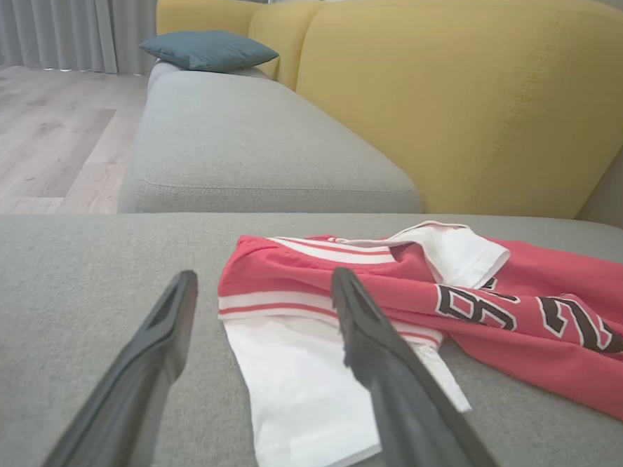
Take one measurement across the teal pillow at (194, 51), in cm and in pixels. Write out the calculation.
Real size ~ 60.0 cm
Endpoints: (146, 51), (275, 51)
Apparent size = 275 - 146 = 129 px
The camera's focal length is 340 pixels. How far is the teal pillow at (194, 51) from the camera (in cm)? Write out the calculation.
Depth = focal length * real size / apparent size = 340 * 60.0 / 129 = 158.1 cm
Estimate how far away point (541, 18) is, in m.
0.499
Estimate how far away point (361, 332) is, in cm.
8.0
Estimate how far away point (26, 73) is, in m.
2.699
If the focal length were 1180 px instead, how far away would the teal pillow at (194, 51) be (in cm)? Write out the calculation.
Depth = focal length * real size / apparent size = 1180 * 60.0 / 129 = 548.8 cm
